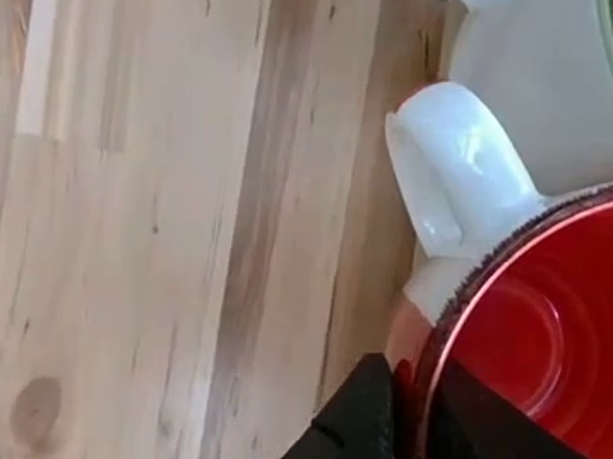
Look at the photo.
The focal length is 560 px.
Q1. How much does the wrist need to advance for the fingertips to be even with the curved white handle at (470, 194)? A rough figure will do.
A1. 0.01 m forward.

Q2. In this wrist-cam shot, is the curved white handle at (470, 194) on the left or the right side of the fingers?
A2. Right, no doubt.

